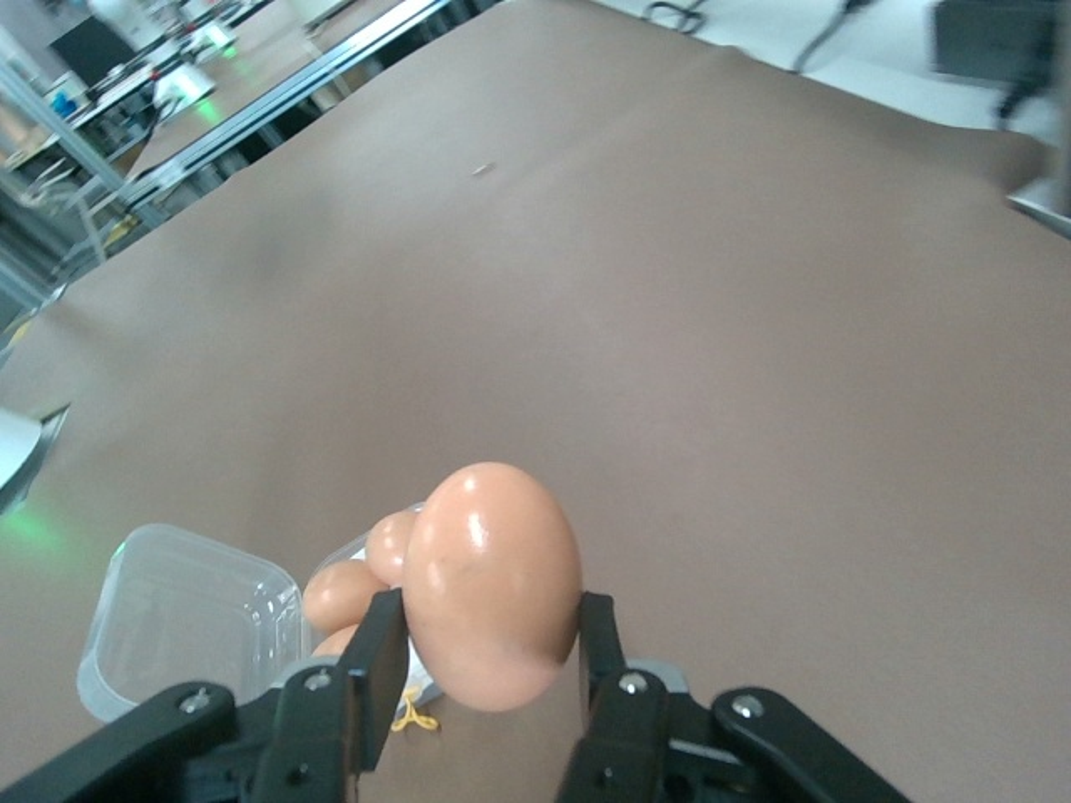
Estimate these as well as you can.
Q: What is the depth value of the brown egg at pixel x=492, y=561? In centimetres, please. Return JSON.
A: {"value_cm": 14.0}
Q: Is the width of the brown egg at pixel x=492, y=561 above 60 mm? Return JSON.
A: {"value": false}
